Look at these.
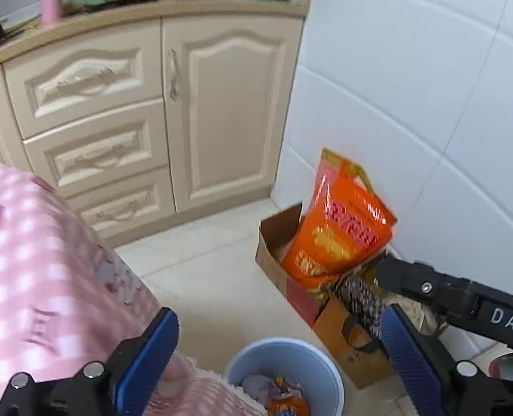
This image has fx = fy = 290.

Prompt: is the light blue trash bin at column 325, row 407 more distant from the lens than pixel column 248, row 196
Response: No

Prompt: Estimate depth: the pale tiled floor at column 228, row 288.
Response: The estimated depth of the pale tiled floor at column 228, row 288 from the camera is 92.4 centimeters.

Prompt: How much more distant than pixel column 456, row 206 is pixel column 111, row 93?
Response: The extra depth of pixel column 111, row 93 over pixel column 456, row 206 is 11.7 centimeters.

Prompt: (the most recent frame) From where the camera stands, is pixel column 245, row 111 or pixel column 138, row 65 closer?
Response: Of the two, pixel column 245, row 111 and pixel column 138, row 65, the one nearest the camera is pixel column 138, row 65.

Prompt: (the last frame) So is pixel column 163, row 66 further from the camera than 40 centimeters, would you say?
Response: Yes

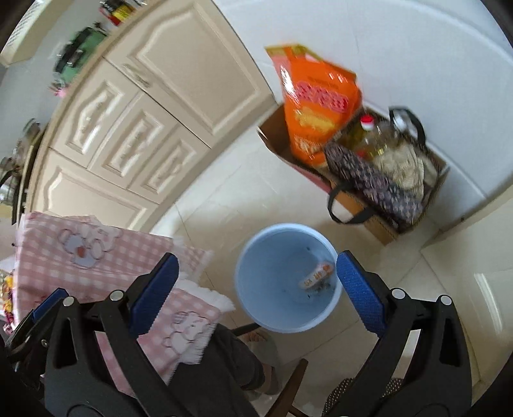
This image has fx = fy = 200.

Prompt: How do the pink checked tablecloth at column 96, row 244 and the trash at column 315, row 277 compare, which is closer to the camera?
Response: The pink checked tablecloth at column 96, row 244 and the trash at column 315, row 277 differ in depth, and the closer of them is the pink checked tablecloth.

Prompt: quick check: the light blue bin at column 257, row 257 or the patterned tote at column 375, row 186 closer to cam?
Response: Of the two, the light blue bin at column 257, row 257 and the patterned tote at column 375, row 186, the one nearest the camera is the patterned tote.

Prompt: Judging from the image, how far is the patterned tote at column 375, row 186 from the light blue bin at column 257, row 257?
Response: A string stretched from the patterned tote at column 375, row 186 to the light blue bin at column 257, row 257 would measure 33.0 centimeters.

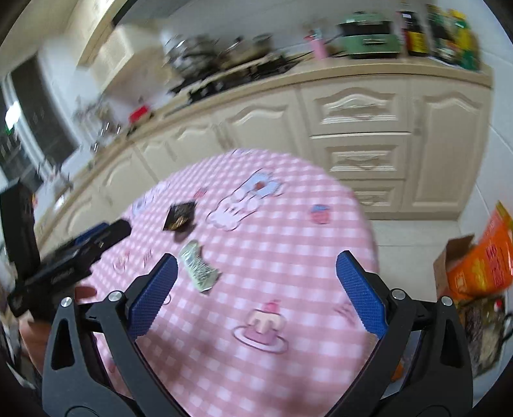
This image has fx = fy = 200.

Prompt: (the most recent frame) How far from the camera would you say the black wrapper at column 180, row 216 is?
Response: The camera sees the black wrapper at column 180, row 216 at a depth of 31.4 centimeters.

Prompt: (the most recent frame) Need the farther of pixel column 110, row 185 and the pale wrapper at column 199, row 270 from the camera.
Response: Ranking pixel column 110, row 185 and the pale wrapper at column 199, row 270 by depth, the farther comes out as pixel column 110, row 185.

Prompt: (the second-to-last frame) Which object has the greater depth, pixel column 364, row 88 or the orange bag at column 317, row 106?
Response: Between pixel column 364, row 88 and the orange bag at column 317, row 106, the object deeper in the scene is the orange bag at column 317, row 106.

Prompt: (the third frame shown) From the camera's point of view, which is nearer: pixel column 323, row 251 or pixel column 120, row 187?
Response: In the comparison between pixel column 323, row 251 and pixel column 120, row 187, the closer to the camera is pixel column 323, row 251.

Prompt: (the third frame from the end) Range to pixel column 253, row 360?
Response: The camera sees pixel column 253, row 360 at a depth of 58.4 centimeters.

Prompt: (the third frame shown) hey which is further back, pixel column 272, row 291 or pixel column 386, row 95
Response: Of the two, pixel column 272, row 291 and pixel column 386, row 95, the farther is pixel column 386, row 95.

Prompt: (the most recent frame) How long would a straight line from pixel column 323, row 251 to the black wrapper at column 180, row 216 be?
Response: distance from pixel column 323, row 251 to the black wrapper at column 180, row 216 is roughly 22.8 centimeters

